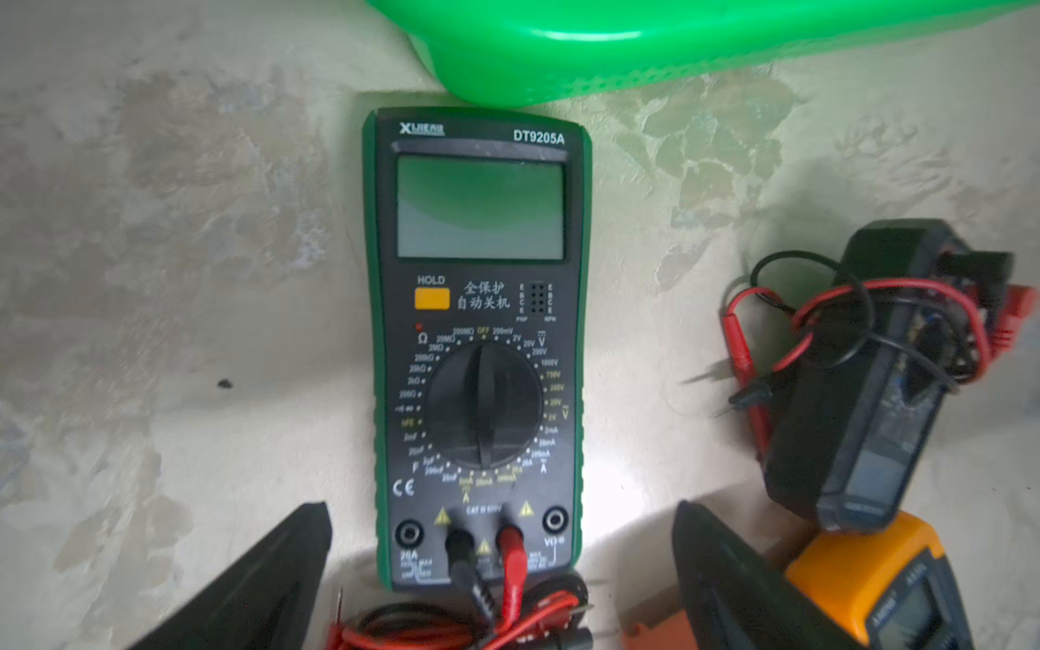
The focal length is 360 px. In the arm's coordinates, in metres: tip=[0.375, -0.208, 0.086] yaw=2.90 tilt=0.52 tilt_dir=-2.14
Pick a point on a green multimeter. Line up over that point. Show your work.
Green multimeter: pixel (478, 181)
Going straight down, the gripper lands at: (488, 467)
Offset right in the picture ~ -0.003 m
Offset up in the picture ~ 0.097 m
Picture right, in the arm's axes = (cos(yaw), sin(yaw)) = (cos(2.90), sin(2.90)) = (-0.971, 0.239)
Picture up, in the arm's axes = (-sin(yaw), cos(yaw)) = (-0.239, -0.971)
Move = offset right * picture right + offset up * picture up = -0.003 * (-0.971, 0.239) + 0.097 * (-0.239, -0.971) = (-0.020, -0.095) m
Goal = tip + move = (0.375, -0.208) + (-0.020, -0.095) = (0.355, -0.303) m
Distance to move = sqrt((-0.020)**2 + (-0.095)**2) = 0.097 m
Lined up already (within 0.02 m)? 0.097 >= 0.02, so no
